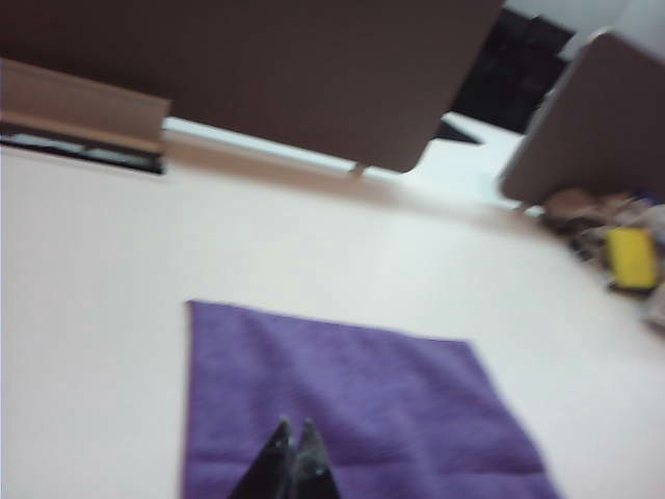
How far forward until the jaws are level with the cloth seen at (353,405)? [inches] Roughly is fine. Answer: 8
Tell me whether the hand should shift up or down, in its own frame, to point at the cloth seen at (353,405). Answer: down
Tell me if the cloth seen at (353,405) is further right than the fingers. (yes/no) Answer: yes
